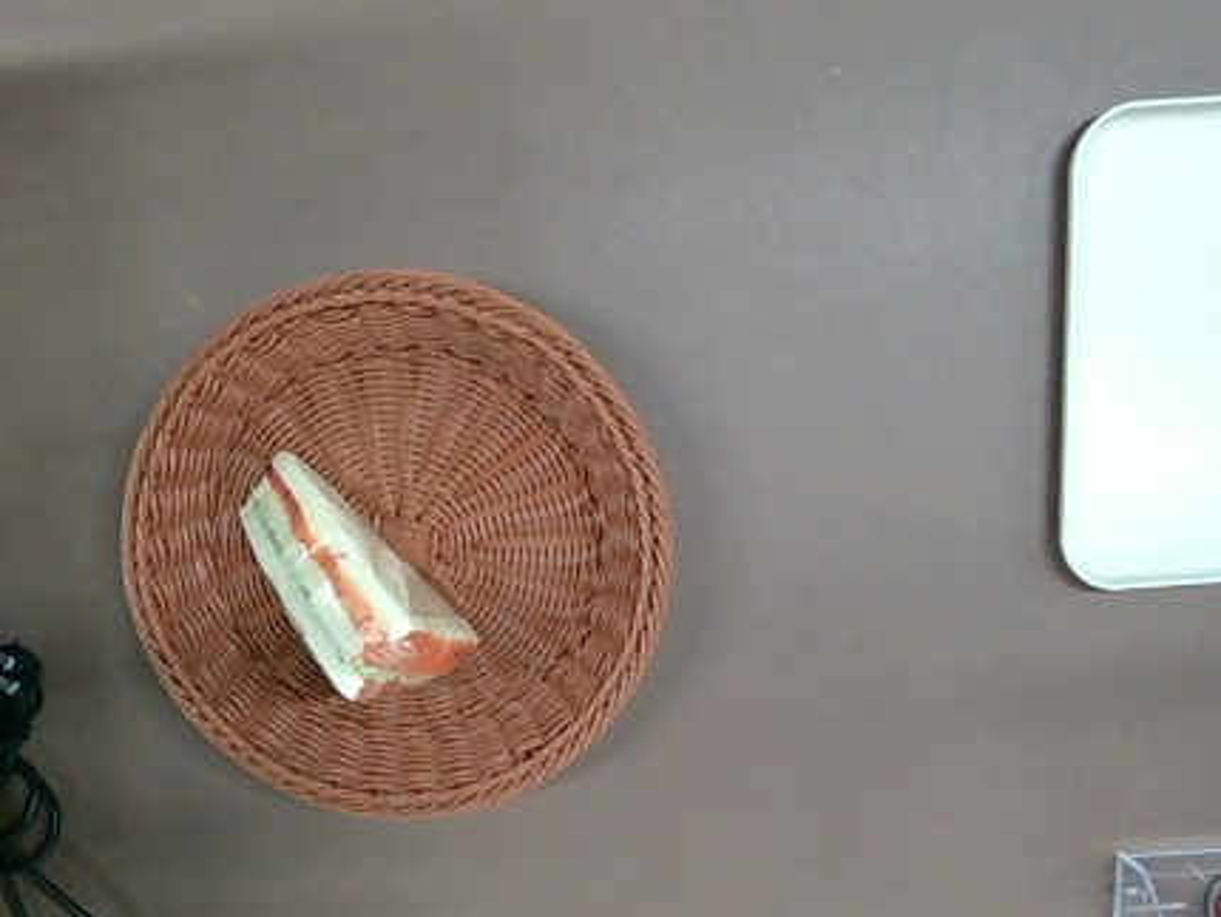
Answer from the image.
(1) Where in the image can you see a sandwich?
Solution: (353, 580)
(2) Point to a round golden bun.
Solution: Not in view
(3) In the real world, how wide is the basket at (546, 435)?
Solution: Around 29.1cm
